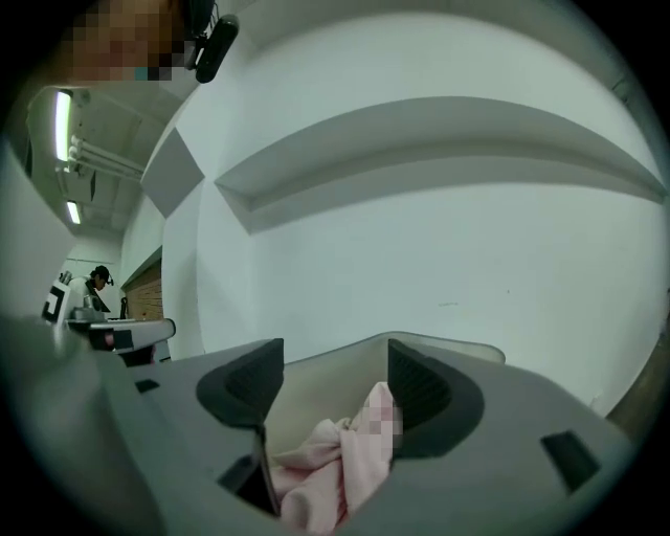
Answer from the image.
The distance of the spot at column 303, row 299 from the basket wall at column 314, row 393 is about 24.4 cm.
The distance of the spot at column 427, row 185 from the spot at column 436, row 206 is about 6.1 cm.
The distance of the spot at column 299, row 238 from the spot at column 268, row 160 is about 23.9 cm.
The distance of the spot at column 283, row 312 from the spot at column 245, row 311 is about 13.3 cm.
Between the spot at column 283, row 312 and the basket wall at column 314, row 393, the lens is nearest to the basket wall at column 314, row 393.
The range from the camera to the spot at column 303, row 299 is 43.7 cm.
